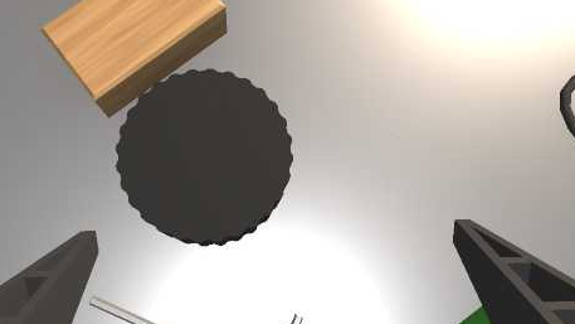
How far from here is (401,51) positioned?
0.795 ft

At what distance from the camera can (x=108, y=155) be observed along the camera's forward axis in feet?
0.737

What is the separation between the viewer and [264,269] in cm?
22.2

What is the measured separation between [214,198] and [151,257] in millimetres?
44

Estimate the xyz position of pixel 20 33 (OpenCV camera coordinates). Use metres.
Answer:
(-0.108, -0.052, 0.231)

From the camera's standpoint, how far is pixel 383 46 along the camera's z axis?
0.242m

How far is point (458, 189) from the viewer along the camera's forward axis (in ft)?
0.765

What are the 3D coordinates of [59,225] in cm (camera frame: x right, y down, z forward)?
(-8.7, 2.4, 21.8)

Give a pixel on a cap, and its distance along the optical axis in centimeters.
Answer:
(204, 156), 19.6 centimeters

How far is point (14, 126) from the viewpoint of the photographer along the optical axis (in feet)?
0.734

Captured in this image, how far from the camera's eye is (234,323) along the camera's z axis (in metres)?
0.217

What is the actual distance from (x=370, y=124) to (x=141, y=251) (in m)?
0.103

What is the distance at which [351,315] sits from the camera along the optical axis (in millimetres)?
221
